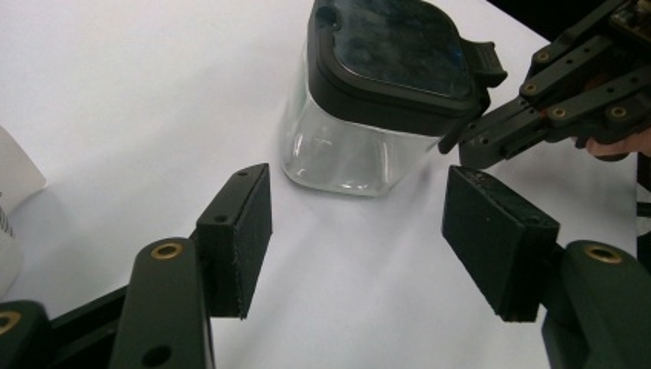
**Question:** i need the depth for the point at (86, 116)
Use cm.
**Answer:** 17.8 cm.

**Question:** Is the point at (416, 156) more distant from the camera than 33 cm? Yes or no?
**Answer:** No.

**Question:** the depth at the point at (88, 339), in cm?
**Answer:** 6.1 cm.

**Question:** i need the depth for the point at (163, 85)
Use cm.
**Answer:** 20.2 cm.

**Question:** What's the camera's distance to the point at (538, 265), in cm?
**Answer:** 7.3 cm.

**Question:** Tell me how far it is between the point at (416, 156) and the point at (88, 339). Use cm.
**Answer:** 15.2 cm.

